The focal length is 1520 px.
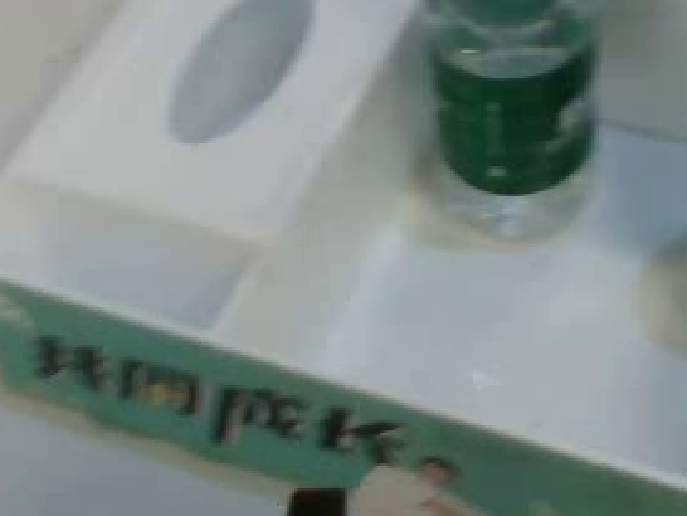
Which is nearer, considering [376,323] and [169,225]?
[169,225]

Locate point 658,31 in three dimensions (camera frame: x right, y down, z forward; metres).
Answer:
(0.118, -0.085, 0.567)

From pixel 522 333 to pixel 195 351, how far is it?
13.5cm

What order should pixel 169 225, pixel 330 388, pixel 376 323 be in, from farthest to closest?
1. pixel 376 323
2. pixel 169 225
3. pixel 330 388

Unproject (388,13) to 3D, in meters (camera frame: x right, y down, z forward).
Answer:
(0.017, -0.091, 0.566)

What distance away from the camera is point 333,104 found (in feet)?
1.781

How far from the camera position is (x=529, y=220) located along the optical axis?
1.875 ft

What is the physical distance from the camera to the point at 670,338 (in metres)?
0.552

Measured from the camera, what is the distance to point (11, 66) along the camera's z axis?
2.276 ft

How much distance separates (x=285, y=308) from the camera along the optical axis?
20.78 inches

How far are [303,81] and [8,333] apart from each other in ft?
0.453

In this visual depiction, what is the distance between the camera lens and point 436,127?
1.847 feet

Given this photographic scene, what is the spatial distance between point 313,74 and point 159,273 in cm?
9.1

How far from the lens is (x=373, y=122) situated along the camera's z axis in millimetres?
558

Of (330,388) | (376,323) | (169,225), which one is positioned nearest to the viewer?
(330,388)

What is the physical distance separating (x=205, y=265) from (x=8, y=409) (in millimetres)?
108

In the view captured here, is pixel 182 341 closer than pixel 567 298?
Yes

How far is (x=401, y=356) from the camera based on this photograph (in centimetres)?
56.4

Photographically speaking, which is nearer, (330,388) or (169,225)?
(330,388)

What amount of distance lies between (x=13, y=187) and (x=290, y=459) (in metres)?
0.137

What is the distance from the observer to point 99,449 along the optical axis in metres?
0.562

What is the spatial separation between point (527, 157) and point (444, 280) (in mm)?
66

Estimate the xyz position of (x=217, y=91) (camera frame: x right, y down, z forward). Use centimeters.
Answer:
(-4.8, -6.4, 58.2)
